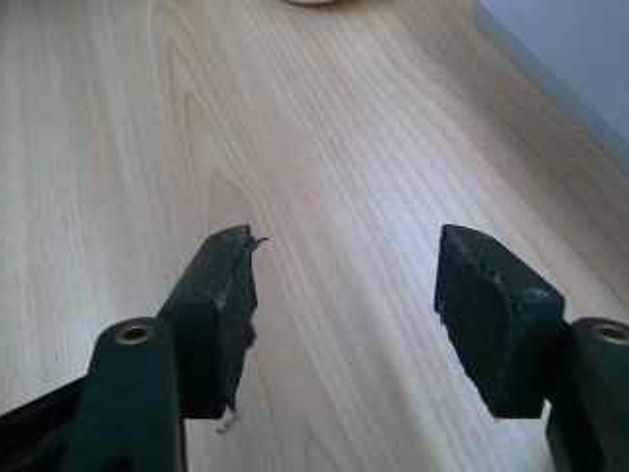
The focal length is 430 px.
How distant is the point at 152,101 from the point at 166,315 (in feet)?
0.672

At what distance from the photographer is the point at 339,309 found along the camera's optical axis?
176 mm

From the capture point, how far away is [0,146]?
9.71 inches

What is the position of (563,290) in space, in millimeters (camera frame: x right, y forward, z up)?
(96, 166, -21)

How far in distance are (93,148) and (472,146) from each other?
199mm

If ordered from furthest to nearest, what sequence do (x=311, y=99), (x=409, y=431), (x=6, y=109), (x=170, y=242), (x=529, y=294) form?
(x=6, y=109) → (x=311, y=99) → (x=170, y=242) → (x=409, y=431) → (x=529, y=294)

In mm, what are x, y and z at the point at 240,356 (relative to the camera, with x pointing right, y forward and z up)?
(-14, 82, -23)

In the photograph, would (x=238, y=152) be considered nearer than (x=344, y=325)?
No

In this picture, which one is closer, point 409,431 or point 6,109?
point 409,431

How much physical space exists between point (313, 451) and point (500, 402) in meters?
0.098

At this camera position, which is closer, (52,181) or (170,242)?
(170,242)

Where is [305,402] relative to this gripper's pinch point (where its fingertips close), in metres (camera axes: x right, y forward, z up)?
(-0.011, 0.050, -0.057)

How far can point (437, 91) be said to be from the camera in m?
0.215

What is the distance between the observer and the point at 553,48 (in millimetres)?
204

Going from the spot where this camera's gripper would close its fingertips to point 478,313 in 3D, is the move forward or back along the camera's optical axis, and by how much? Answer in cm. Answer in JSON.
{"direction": "back", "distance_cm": 2.9}

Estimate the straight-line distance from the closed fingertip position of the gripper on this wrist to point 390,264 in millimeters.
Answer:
72

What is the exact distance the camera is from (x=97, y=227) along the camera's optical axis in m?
0.212

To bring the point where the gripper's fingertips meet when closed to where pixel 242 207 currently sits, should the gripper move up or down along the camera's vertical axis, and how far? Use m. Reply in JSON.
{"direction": "up", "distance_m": 0.020}

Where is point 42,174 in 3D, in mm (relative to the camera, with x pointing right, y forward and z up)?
(-150, 233, 34)

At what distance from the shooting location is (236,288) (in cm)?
8.2

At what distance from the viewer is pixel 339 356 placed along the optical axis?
16.8cm

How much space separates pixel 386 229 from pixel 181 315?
0.129 metres

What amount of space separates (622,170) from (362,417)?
0.496 ft

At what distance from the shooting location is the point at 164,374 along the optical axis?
6.0cm

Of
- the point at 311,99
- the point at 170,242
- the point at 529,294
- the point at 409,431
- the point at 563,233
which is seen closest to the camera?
the point at 529,294

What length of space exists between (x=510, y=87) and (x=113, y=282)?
21.2 centimetres

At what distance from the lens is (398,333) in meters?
0.168
